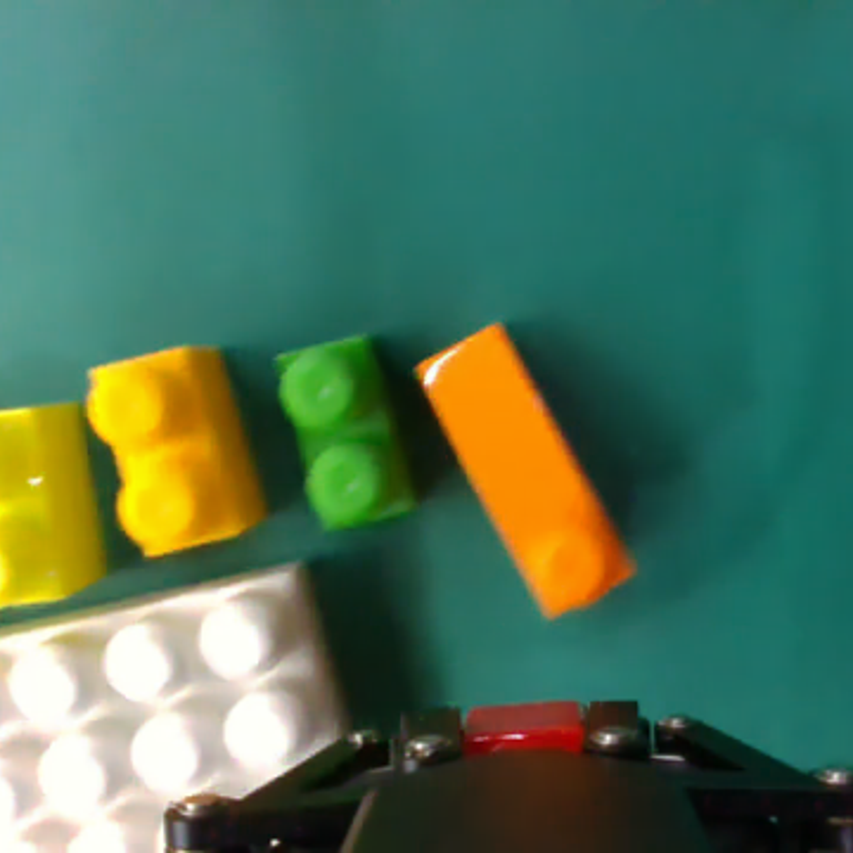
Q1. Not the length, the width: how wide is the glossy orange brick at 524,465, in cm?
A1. About 3.3 cm.

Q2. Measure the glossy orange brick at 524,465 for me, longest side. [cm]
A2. About 9.9 cm.

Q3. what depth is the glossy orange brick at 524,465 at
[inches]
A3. About 13.8 in.

